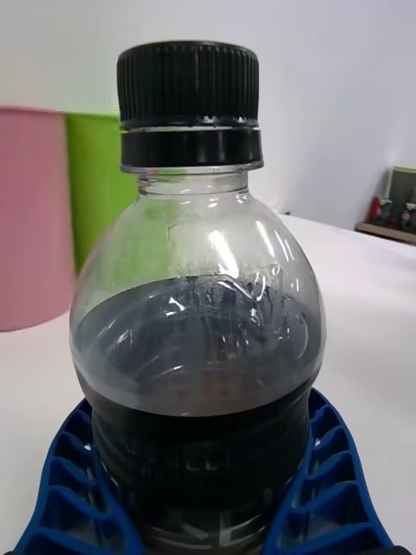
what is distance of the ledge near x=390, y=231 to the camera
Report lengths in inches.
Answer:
56.3 in
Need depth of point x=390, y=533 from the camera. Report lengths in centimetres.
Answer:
20.4 cm
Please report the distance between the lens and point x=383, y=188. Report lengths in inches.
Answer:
58.8 in
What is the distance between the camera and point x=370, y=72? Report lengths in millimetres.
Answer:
1044 mm
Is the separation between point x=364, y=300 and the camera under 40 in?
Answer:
yes
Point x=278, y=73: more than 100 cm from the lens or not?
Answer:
no
